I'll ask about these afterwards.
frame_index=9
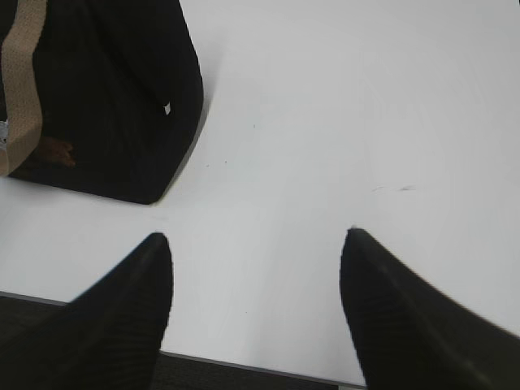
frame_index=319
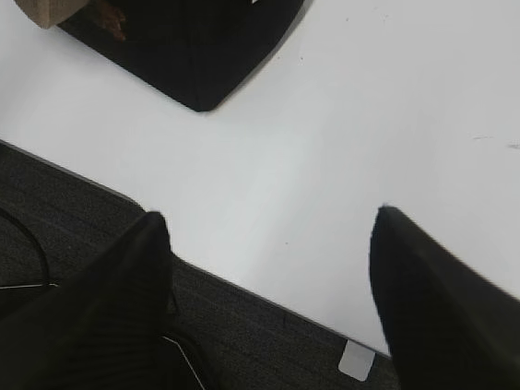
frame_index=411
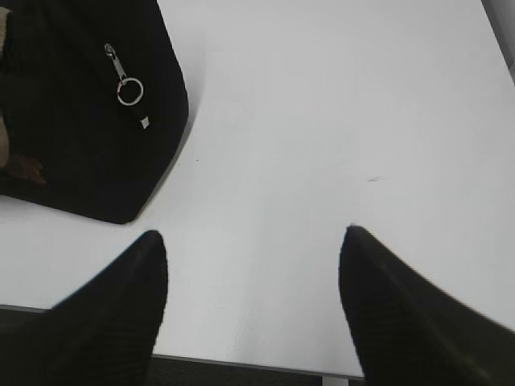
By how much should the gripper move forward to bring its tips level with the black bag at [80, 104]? roughly 0.212 m
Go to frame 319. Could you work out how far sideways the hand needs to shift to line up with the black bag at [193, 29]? left 0.051 m
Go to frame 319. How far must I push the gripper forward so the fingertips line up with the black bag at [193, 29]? roughly 0.227 m
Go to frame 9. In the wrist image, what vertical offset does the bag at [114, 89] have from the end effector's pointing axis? up 0.007 m
